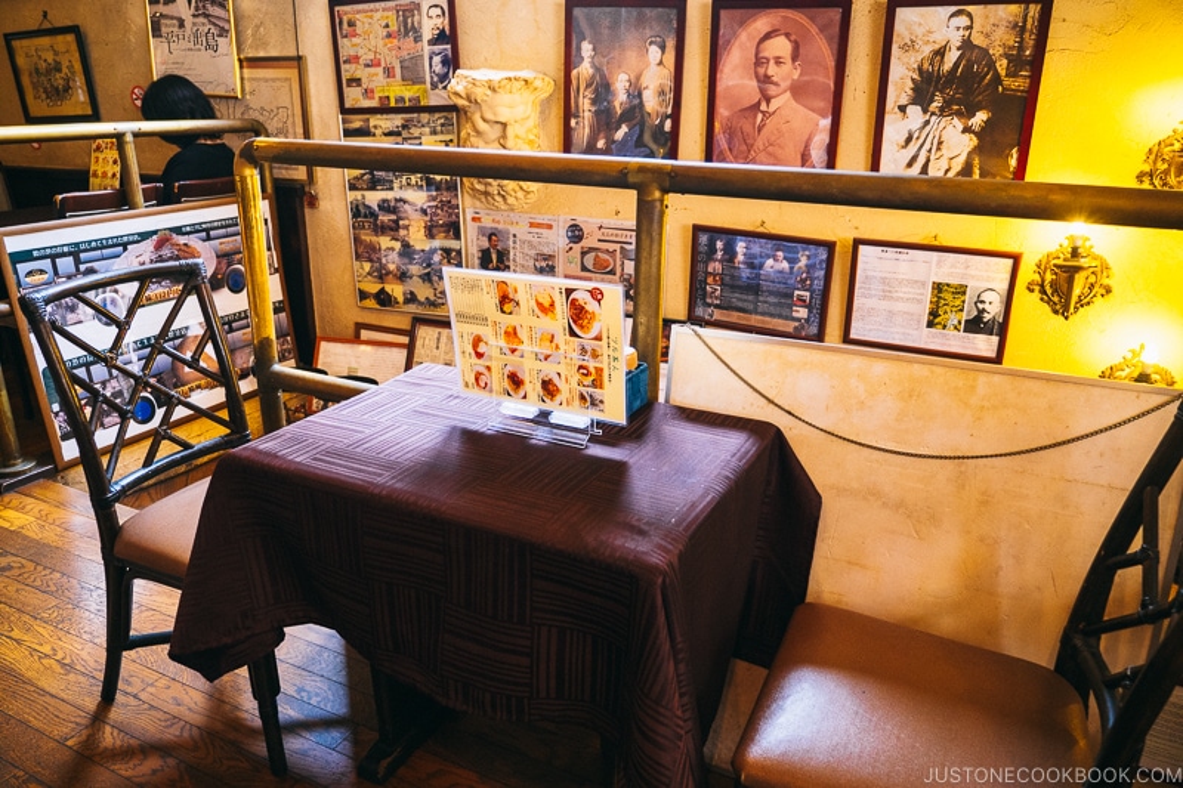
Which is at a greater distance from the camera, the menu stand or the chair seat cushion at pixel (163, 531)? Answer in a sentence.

I think the chair seat cushion.

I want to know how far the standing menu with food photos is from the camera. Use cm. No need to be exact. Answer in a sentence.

It's 174 cm away.

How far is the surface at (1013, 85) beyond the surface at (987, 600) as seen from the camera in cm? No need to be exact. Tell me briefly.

Around 116 cm, I think.

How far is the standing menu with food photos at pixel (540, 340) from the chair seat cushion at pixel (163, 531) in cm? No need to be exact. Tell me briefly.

About 92 cm.

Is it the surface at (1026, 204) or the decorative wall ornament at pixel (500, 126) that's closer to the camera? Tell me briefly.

The surface at (1026, 204), by the look of it.

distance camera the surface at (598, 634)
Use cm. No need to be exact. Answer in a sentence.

That's 157 cm.

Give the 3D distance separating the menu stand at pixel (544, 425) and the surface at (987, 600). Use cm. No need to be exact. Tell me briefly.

roughly 77 cm

